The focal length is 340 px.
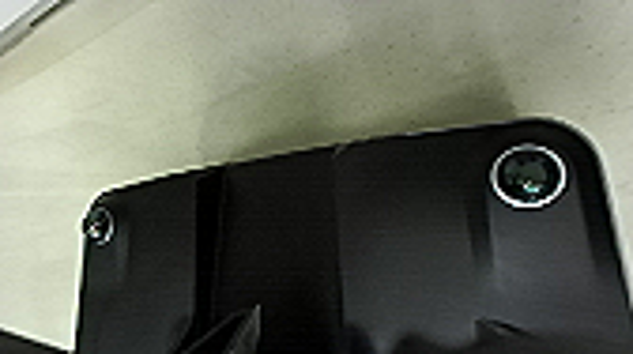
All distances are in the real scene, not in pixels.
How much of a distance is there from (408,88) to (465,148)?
1.095ft

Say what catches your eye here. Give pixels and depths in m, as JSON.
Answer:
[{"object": "pale speckled floor", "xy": [284, 77], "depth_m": 0.713}]

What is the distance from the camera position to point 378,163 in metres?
0.34

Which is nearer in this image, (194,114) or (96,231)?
(96,231)

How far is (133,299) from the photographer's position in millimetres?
457

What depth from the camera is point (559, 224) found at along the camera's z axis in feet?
0.90

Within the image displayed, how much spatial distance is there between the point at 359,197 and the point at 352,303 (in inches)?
4.05

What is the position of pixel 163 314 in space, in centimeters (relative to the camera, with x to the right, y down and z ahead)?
(-19.1, 17.4, 42.8)

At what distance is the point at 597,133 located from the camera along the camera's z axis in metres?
0.50

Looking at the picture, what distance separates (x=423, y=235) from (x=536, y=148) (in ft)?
0.39

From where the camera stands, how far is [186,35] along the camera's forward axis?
823 millimetres

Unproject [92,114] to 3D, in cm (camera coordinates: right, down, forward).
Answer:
(-62.2, -17.3, 94.7)

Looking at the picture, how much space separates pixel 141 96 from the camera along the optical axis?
87.3 cm

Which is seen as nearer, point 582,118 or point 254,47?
point 582,118

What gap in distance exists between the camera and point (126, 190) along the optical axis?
0.50 meters

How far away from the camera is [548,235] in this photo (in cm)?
27.7

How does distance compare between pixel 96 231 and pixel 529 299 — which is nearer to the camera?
pixel 529 299

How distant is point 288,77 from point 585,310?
0.61 m
